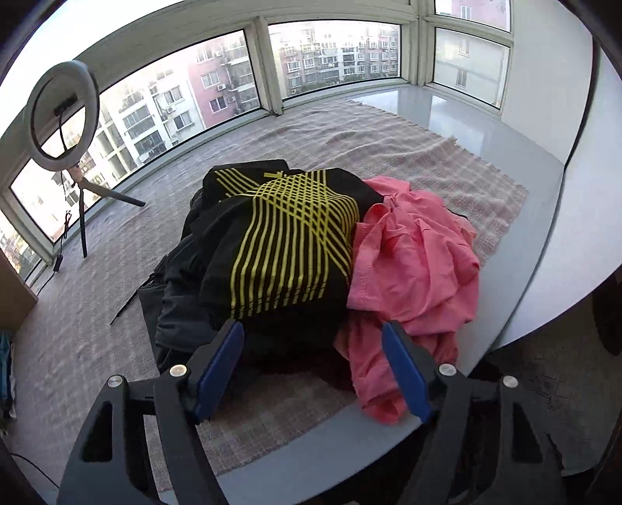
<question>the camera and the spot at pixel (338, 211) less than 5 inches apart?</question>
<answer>No.</answer>
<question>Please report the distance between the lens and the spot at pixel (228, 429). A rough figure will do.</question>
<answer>In camera coordinates, the spot at pixel (228, 429) has a depth of 7 inches.</answer>
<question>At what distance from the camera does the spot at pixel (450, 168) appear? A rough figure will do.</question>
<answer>Along the camera's viewing axis, the spot at pixel (450, 168) is 15 inches out.</answer>
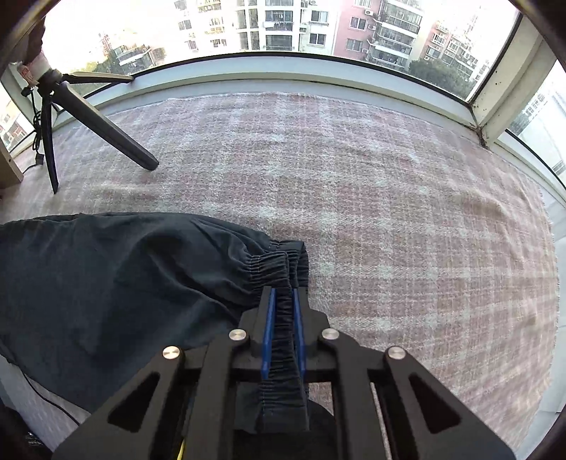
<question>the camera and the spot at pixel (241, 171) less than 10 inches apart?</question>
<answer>Yes.</answer>
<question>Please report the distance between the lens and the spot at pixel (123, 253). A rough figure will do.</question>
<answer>In camera coordinates, the spot at pixel (123, 253) has a depth of 6 inches.</answer>
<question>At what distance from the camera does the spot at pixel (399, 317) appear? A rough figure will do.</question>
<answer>Along the camera's viewing axis, the spot at pixel (399, 317) is 6 inches out.</answer>
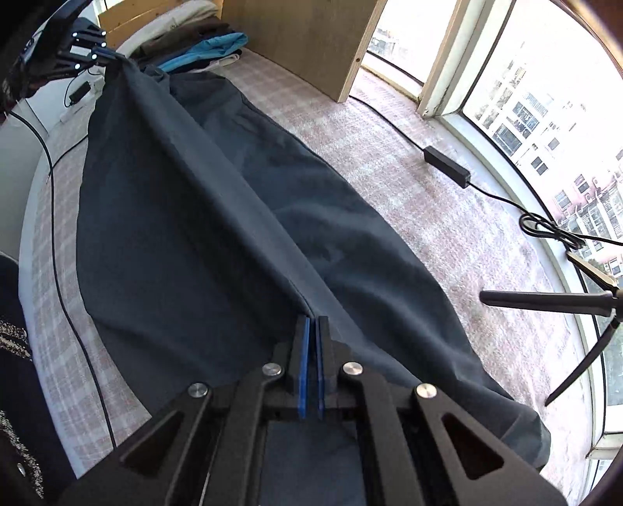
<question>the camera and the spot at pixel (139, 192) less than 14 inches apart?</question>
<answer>Yes.</answer>
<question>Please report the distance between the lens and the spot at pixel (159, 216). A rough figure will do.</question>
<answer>In camera coordinates, the spot at pixel (159, 216) has a depth of 7 inches.</answer>
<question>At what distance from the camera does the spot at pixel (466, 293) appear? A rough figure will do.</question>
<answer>Along the camera's viewing axis, the spot at pixel (466, 293) is 8 inches out.</answer>
